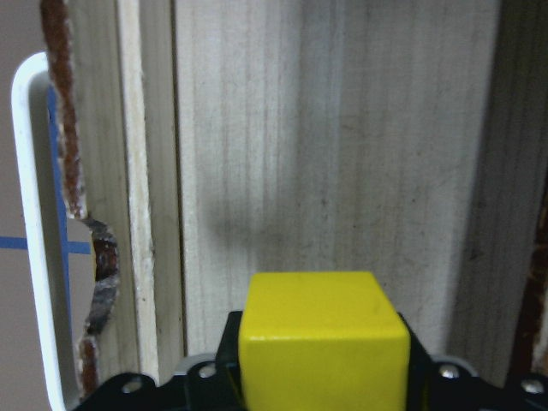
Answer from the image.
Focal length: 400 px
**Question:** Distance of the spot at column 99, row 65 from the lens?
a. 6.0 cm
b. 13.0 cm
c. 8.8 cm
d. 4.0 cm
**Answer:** b

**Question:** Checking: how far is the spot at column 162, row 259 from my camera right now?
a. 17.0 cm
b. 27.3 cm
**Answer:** a

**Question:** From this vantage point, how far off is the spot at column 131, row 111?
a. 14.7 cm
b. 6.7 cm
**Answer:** a

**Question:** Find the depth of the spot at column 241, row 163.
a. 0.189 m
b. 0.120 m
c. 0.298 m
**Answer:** a

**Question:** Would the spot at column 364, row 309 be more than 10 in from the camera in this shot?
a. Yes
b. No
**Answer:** b

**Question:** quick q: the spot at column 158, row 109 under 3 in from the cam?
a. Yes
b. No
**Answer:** b

